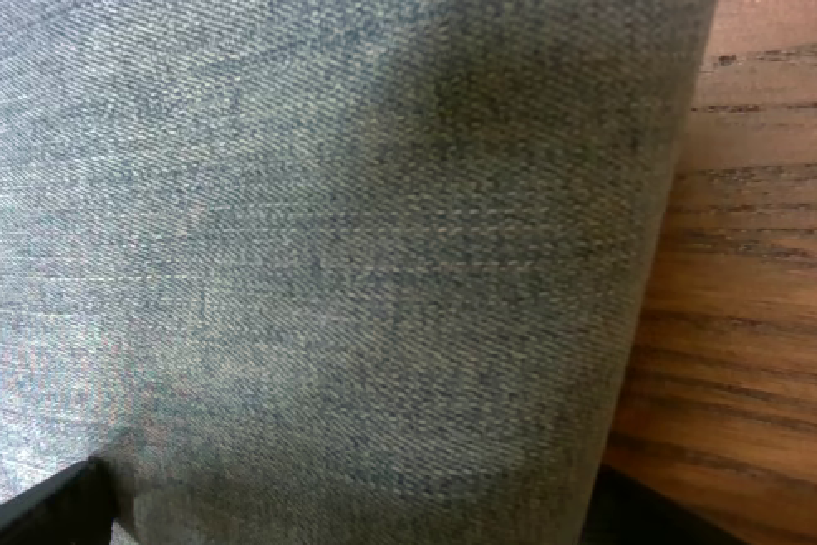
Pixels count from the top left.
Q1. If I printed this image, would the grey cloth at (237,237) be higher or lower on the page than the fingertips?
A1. higher

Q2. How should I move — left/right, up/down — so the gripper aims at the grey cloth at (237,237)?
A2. left 1.5 centimetres / up 4.6 centimetres

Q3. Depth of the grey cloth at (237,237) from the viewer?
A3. 7.7 centimetres

